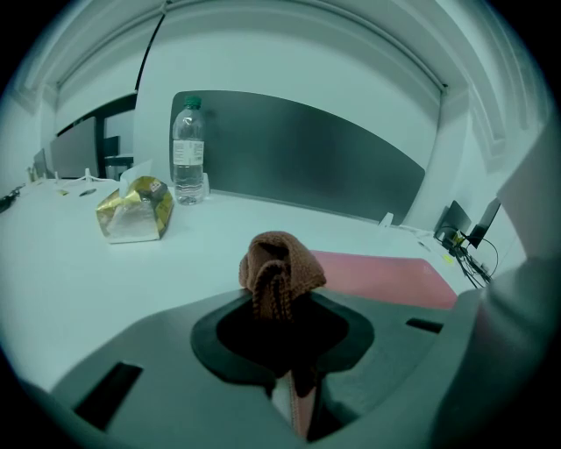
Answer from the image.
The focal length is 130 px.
Point (169, 287) appears at a camera distance of 108 mm.
Taking depth into account, the cloth @ (279, 266) and point (207, 188) are 309 mm apart.
Point (370, 216) is at a depth of 390 mm.
Along the camera's viewing axis, the cloth @ (279, 266) is 83 mm out.
Point (279, 116) lies at roughly 238 mm from the camera.
The range offset of point (280, 114) beyond point (178, 130) is 59 mm.
